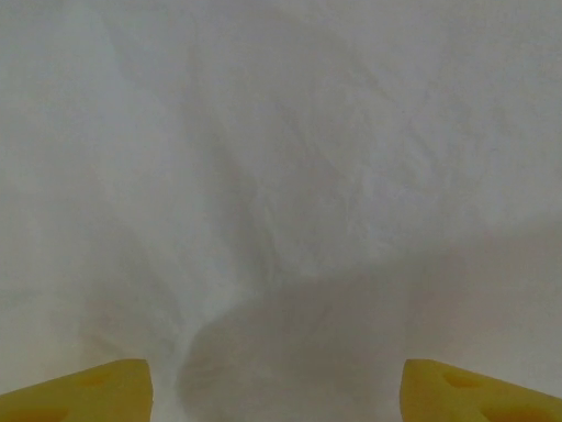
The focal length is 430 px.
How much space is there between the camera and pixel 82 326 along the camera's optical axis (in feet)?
0.299

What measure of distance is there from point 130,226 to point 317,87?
0.048 meters

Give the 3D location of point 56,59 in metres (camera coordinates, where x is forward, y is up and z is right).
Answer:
(0.083, 0.029, -0.044)

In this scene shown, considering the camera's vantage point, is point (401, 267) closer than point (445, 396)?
No

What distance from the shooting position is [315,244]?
0.093 metres

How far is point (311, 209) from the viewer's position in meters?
0.092

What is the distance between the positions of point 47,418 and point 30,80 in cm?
6.2

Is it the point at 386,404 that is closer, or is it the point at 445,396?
the point at 445,396

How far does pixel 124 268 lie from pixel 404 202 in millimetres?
61

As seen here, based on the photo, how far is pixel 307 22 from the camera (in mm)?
85

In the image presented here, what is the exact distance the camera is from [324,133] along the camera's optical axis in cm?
8.9

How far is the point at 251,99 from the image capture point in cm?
8.7

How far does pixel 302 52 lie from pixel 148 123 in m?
0.034

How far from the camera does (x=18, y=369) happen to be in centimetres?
9.1

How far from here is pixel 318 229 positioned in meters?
0.092

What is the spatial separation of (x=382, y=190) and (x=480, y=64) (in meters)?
0.032

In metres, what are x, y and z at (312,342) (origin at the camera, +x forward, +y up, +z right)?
(0.096, -0.030, 0.007)

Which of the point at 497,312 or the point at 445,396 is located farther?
the point at 497,312

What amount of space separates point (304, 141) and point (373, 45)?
23 mm

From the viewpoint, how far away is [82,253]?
3.49 inches

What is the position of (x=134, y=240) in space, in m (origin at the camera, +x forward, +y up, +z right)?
(0.089, -0.006, -0.031)
